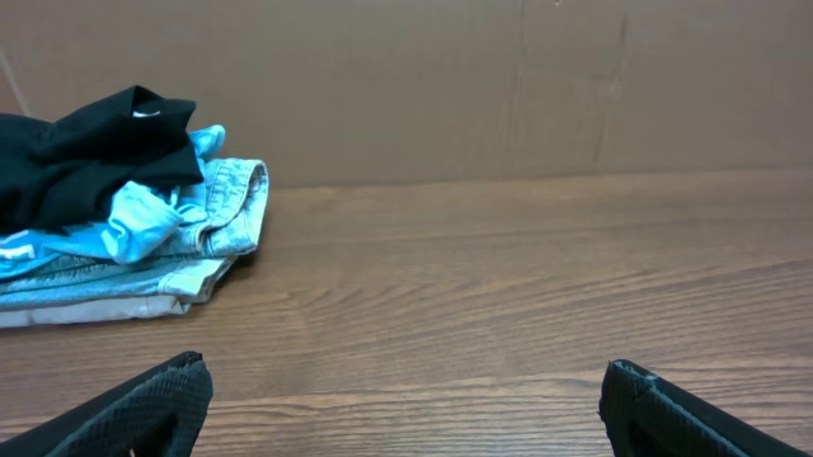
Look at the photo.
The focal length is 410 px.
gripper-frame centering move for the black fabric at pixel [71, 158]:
Left 11.5 inches, down 1.1 inches
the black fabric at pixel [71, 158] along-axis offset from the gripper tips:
10.7 inches
